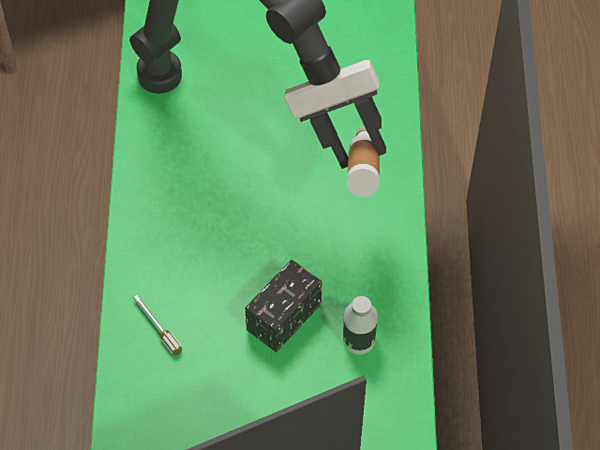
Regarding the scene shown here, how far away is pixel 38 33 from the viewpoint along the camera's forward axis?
378.2 centimetres

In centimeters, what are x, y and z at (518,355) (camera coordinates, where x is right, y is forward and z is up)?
(38.6, 267.5, -23.1)

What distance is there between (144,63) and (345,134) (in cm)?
38.8

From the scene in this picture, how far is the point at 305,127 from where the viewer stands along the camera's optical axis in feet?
8.930

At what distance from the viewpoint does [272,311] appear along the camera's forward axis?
2.437 meters

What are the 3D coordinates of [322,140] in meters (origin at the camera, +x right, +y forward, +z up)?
(0.034, 2.367, 0.132)

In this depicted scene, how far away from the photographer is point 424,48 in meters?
3.759

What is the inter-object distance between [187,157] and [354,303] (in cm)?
47.7

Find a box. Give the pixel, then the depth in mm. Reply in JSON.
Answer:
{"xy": [283, 305], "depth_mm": 2443}

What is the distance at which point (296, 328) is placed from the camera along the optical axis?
2.502 metres

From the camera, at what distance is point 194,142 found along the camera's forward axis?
2.706 meters

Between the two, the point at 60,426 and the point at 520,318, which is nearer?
the point at 520,318

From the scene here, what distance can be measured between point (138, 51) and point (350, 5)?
43.7 cm

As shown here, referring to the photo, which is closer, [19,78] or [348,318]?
[348,318]

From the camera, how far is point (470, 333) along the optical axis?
3.348 m

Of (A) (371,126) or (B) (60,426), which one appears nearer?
(A) (371,126)

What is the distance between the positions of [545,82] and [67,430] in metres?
1.432

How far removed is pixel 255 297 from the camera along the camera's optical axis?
2.450m

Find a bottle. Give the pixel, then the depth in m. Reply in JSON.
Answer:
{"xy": [363, 165], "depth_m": 2.329}
